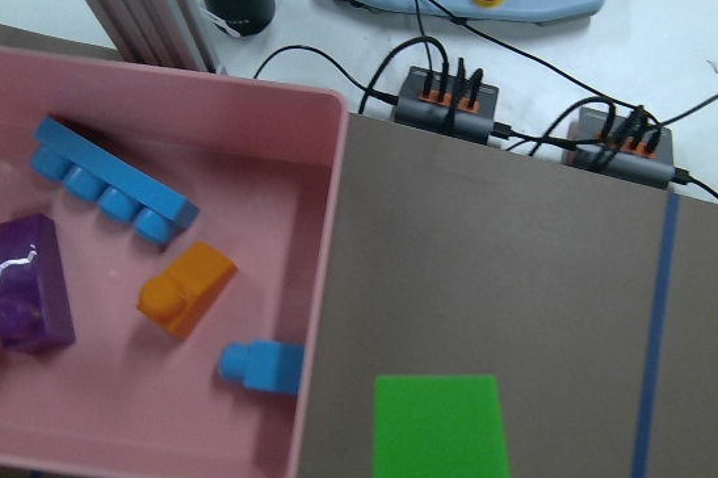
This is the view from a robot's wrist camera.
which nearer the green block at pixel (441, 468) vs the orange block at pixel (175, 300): the green block
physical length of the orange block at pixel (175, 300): 0.063 m
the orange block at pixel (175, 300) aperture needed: 0.039 m
